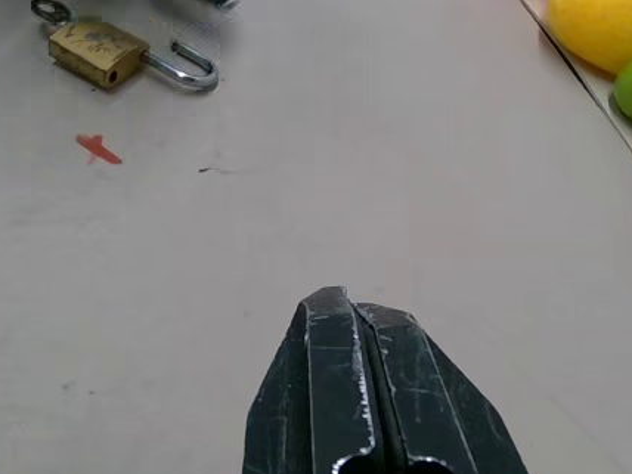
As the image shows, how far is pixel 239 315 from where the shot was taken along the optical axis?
15.8cm

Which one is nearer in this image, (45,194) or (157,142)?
(45,194)

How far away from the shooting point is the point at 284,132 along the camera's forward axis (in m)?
0.205

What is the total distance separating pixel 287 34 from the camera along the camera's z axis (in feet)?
0.775

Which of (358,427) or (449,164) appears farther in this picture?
(449,164)

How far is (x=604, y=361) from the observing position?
18.1 cm

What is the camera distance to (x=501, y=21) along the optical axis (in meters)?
0.287

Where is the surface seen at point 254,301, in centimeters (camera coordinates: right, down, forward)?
(-1.7, 1.8, 16.1)

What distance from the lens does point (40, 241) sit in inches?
6.08

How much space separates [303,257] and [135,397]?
64mm

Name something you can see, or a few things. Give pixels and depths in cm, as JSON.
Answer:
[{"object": "brass padlock", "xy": [99, 52], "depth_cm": 19.7}, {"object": "key", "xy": [46, 11], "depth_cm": 20.8}]

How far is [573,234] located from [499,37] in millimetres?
114

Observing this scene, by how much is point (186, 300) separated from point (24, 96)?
0.087 meters

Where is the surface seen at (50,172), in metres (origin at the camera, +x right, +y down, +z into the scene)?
(-0.077, -0.019, 0.169)

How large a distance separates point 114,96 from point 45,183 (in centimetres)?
4.3

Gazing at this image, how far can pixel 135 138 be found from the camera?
7.32 inches

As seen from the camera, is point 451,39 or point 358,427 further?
point 451,39

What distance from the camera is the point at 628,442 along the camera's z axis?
0.166m
